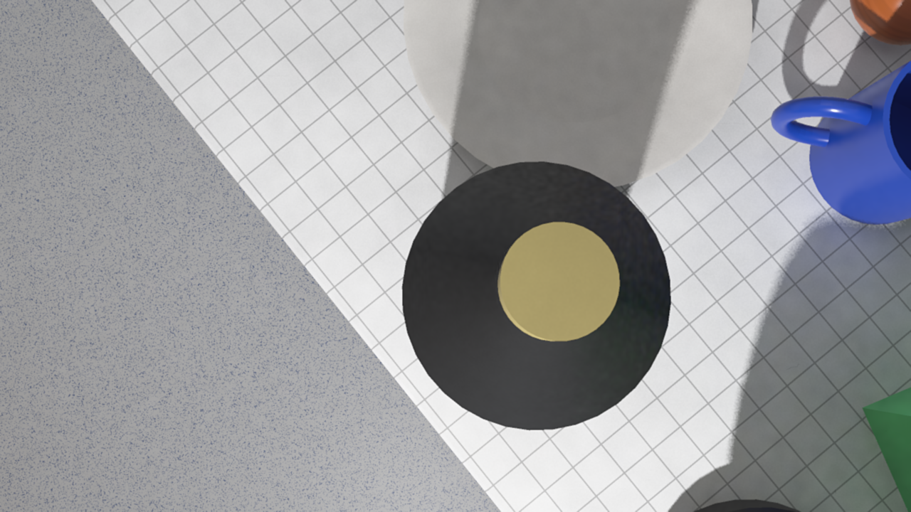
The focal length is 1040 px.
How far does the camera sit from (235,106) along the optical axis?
581 mm

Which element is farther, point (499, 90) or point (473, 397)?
point (499, 90)

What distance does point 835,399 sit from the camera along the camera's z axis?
1.861 ft

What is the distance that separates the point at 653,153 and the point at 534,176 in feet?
0.80

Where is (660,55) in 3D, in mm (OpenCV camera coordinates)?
(114, -111, 579)

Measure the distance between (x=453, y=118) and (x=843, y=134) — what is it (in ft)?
0.66

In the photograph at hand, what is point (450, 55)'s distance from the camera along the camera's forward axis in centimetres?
57.1

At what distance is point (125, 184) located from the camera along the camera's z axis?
1.50m

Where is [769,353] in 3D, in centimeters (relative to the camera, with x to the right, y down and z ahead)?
(17.2, 5.4, 56.9)

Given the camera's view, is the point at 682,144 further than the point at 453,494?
No

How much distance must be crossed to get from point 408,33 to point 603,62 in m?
0.11

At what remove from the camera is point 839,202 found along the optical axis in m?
0.56

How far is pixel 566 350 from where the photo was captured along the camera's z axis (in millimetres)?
290

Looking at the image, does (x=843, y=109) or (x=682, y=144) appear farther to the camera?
(x=682, y=144)

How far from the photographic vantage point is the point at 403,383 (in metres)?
0.57

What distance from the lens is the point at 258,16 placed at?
585 mm

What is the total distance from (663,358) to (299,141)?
234 millimetres
